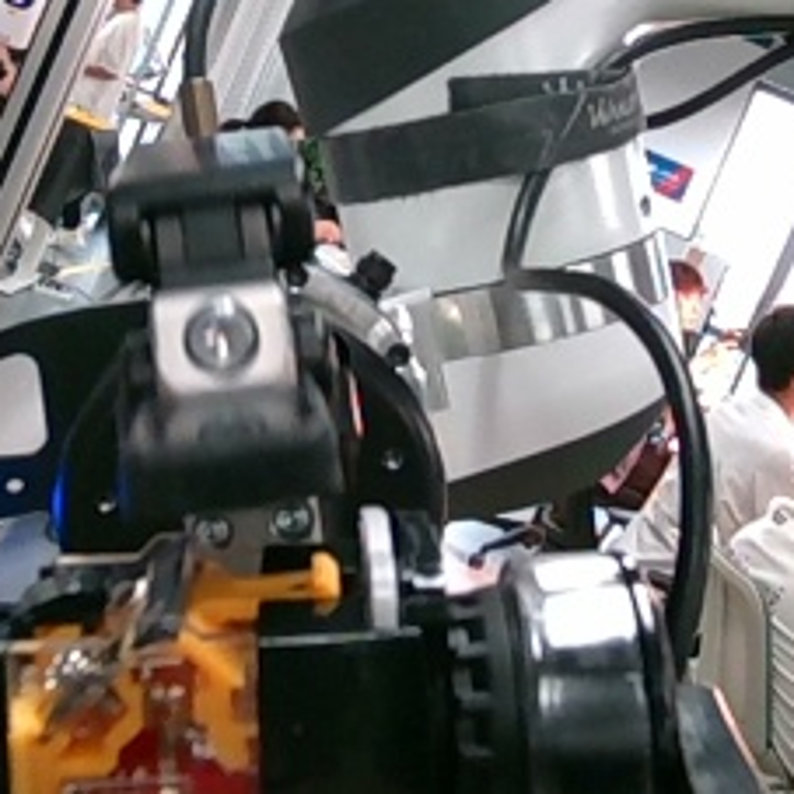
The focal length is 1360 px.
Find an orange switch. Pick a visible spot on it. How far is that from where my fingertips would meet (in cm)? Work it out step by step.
Where the fingertips would meet: at (352, 744), depth: about 16.4 cm
Orange switch: at (134, 781), depth: about 12.4 cm
Forward = object depth - fingertip depth = 12.4 - 16.4 = -4.0 cm
Right of the fingertips: about -1.8 cm
Down from the fingertips: about -1.2 cm
Straight-line distance = sqrt(forward^2 + right^2 + down^2) = sqrt((-4.0)^2 + (-1.8)^2 + (-1.2)^2) = 4.5 cm
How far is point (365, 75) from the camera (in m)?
0.373
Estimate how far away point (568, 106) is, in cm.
36.4
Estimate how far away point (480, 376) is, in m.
0.365
